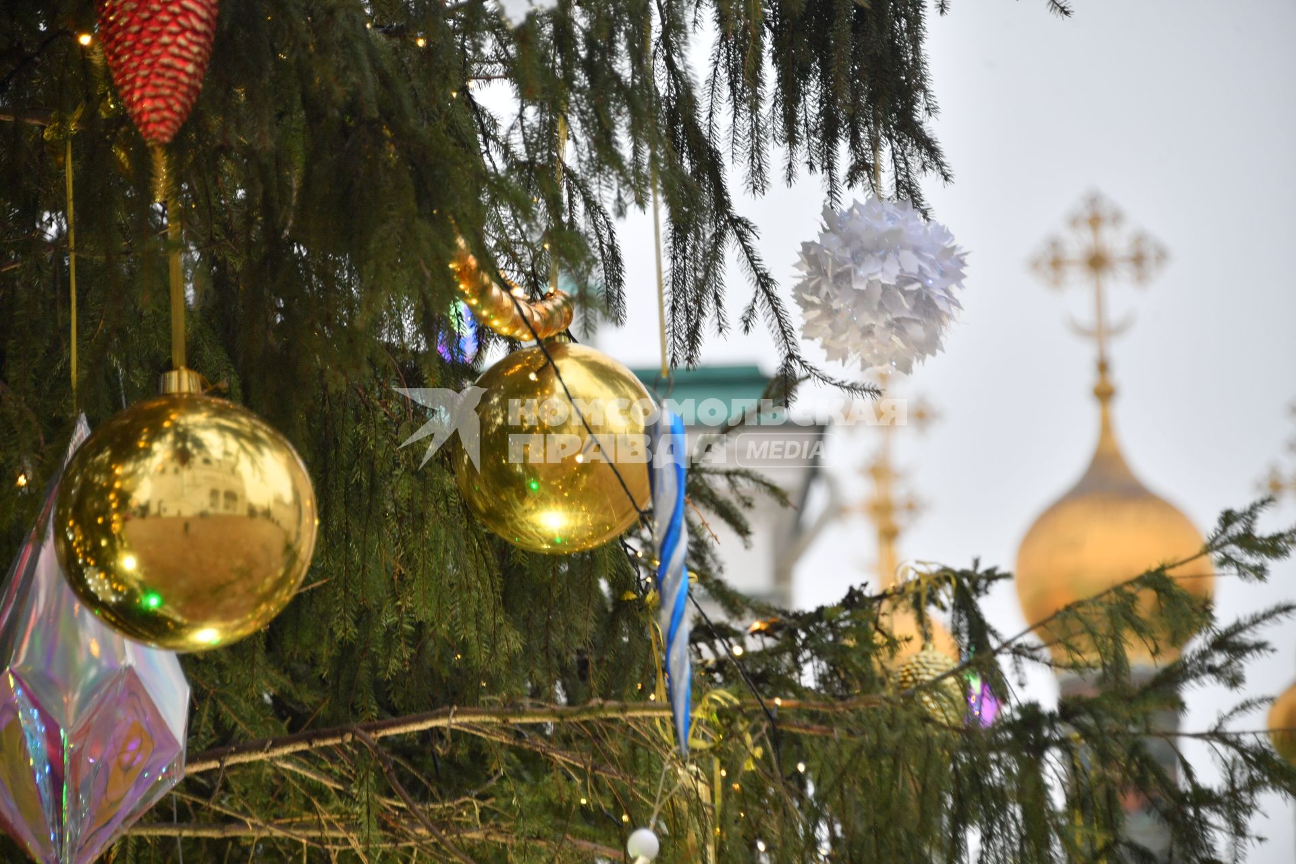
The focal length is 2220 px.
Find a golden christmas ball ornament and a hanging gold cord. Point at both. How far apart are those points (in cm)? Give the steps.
Golden christmas ball ornament: at (187, 521), depth ≈ 152.0 cm
Hanging gold cord: at (657, 225), depth ≈ 173.4 cm
Offset across the image ≈ 39.3 cm
Depth offset = 173.4 − 152.0 = 21.4 cm
Total distance = √(offset across the image² + depth offset²) = √(39.3² + 21.4²) = 44.7 cm
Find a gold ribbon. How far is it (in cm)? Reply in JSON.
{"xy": [71, 252], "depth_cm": 180.0}
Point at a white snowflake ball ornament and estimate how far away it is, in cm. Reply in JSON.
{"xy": [879, 285], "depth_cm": 183.6}
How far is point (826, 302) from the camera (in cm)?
186.1
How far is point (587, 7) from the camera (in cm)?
170.5
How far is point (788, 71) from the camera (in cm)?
208.9
